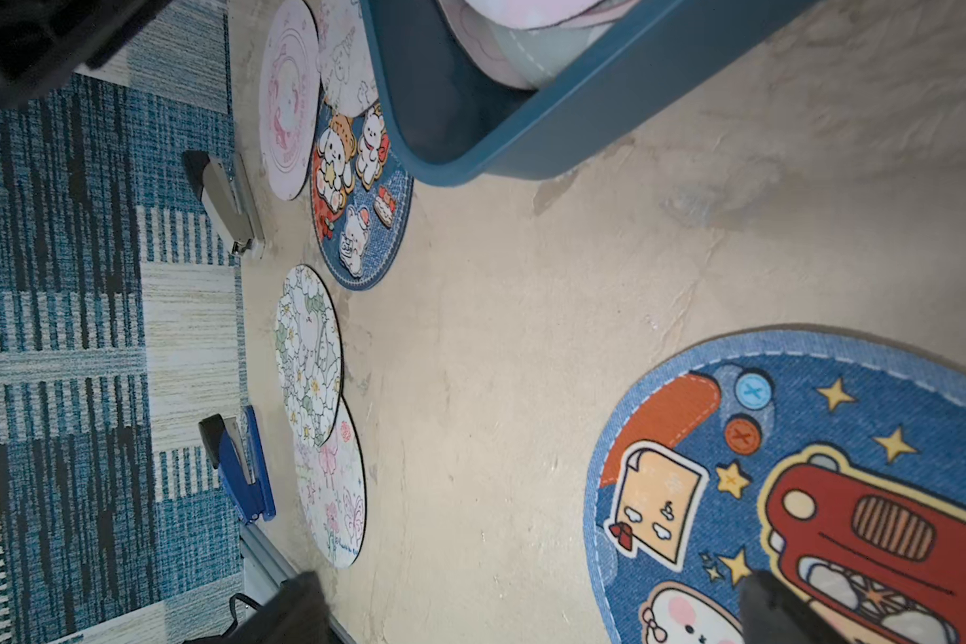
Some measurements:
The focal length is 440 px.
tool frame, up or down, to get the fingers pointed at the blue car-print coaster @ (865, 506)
down
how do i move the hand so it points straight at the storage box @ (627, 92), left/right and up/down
2.9 cm to the right, 9.5 cm up
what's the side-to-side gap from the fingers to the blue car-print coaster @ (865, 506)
11.0 cm to the right
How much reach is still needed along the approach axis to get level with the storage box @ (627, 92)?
10.3 cm
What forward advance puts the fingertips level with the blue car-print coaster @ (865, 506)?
4.8 cm
